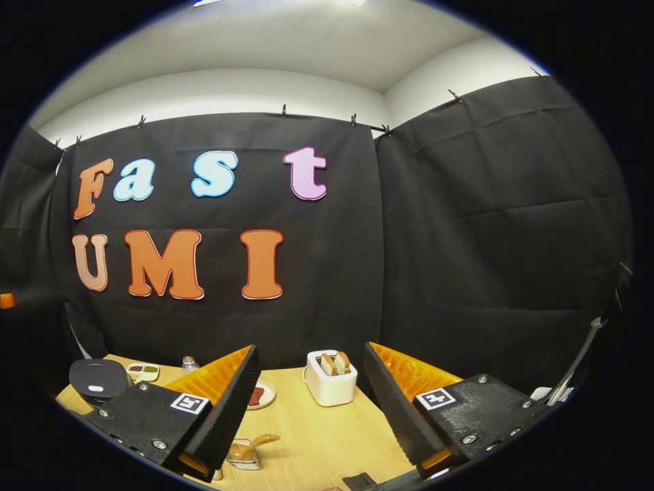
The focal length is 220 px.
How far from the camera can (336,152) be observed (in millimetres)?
907

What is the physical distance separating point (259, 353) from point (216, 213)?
643mm

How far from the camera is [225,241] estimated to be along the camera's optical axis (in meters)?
0.731

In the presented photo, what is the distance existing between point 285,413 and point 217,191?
89.0 centimetres

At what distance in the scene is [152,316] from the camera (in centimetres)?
61.4

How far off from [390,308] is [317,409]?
561mm

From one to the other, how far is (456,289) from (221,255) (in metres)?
0.840

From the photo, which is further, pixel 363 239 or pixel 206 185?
pixel 363 239

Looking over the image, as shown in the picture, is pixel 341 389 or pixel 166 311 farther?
pixel 166 311

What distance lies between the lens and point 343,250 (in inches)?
34.48

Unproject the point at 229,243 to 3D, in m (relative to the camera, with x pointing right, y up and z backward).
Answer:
(-0.350, 0.011, -0.737)

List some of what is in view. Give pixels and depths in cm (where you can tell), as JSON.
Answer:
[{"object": "wooden table", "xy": [319, 436]}, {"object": "white toaster", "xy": [331, 388], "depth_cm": 49.3}]

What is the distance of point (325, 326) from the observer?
2.758 feet

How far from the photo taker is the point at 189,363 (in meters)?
0.474

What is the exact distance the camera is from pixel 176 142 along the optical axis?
25.89 inches

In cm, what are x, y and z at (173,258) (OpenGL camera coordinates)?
(-55.6, -4.9, -65.4)

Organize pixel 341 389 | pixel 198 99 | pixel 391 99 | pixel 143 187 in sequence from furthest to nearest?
1. pixel 391 99
2. pixel 198 99
3. pixel 143 187
4. pixel 341 389

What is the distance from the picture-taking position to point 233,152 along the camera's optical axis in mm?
745
